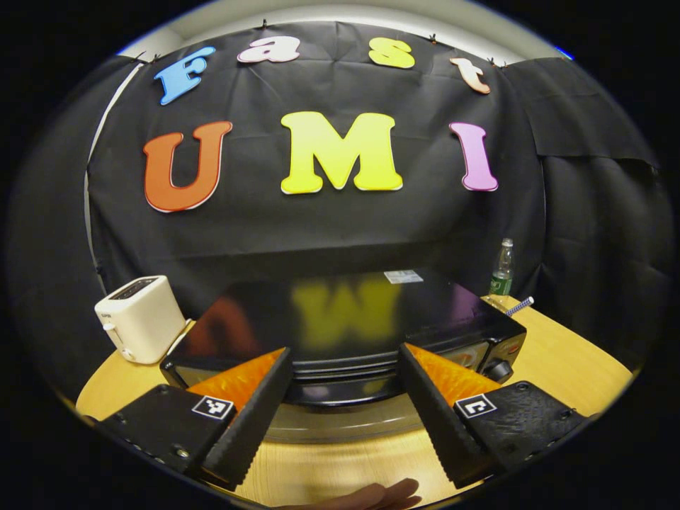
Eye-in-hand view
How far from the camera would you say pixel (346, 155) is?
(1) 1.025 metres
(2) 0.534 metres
2
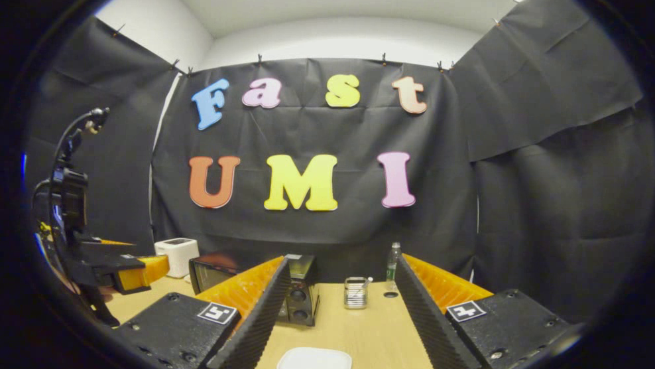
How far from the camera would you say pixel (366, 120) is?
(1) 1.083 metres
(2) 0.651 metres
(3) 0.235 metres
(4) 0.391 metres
1
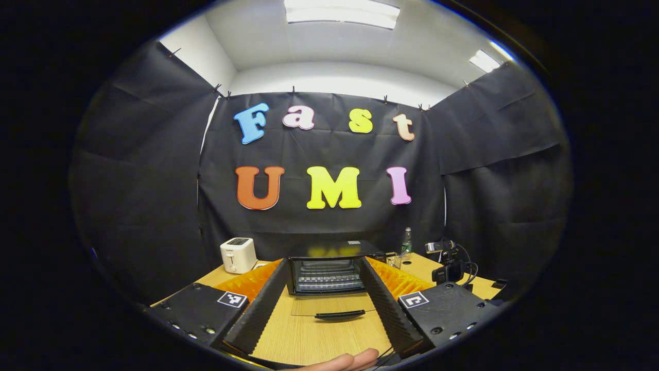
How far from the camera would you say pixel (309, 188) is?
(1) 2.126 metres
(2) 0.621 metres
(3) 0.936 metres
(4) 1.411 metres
3
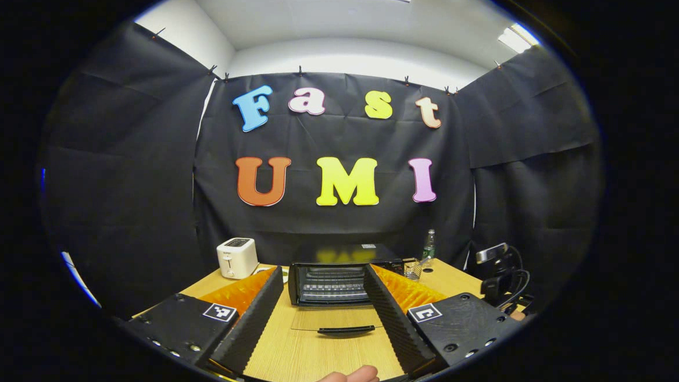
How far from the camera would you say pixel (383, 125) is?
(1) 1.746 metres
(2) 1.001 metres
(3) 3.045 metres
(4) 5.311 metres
2
